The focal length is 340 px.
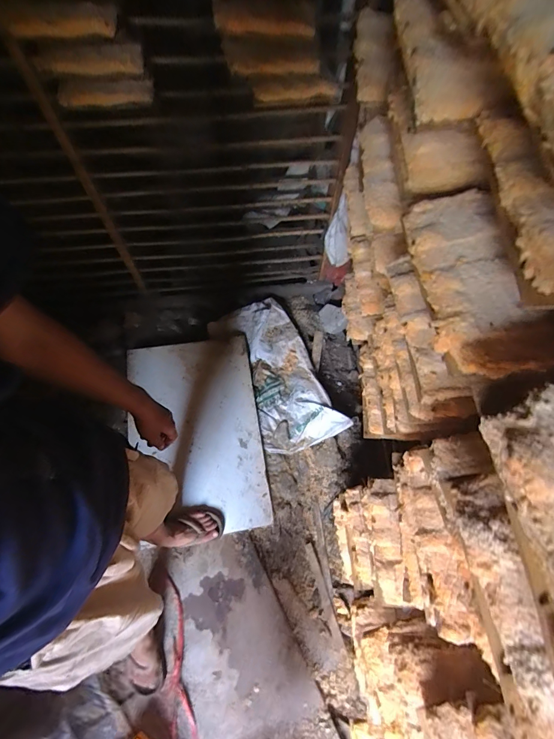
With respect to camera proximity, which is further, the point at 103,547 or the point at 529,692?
the point at 103,547

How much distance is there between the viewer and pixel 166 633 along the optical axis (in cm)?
109.1

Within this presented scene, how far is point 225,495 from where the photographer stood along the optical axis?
4.119ft

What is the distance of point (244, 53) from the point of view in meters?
0.762

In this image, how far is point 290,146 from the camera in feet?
4.165

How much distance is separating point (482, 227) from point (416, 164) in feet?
0.429

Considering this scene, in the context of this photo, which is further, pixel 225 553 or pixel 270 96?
pixel 225 553

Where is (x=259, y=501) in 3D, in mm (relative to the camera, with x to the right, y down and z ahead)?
(-66, 488, 1254)

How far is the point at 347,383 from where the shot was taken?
1.541 metres

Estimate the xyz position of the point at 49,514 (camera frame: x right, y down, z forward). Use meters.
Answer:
(-0.222, 0.142, 0.330)

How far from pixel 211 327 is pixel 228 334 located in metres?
0.090

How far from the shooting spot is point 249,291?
165.3 cm

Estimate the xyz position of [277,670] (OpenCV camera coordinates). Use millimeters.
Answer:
(1, 931, 1047)

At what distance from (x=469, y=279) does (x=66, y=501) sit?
1.550 feet

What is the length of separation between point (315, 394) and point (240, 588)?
750mm

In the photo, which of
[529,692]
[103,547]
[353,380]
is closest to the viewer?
[529,692]

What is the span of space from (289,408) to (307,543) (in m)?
0.509

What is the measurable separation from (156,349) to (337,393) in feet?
2.668

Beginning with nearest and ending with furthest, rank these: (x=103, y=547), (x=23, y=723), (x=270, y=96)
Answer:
(x=103, y=547)
(x=270, y=96)
(x=23, y=723)

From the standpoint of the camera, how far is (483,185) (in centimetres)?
39.2

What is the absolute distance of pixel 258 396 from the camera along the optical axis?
141.8 centimetres

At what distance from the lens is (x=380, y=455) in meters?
1.329

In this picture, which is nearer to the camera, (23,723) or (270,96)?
(270,96)
